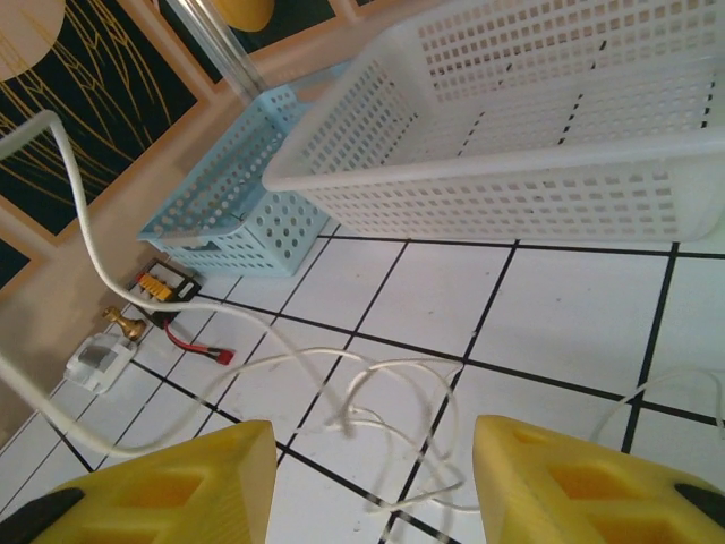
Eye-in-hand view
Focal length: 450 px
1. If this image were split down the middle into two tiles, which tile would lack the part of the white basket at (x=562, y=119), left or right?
Left
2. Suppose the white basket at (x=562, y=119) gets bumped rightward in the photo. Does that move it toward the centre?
No
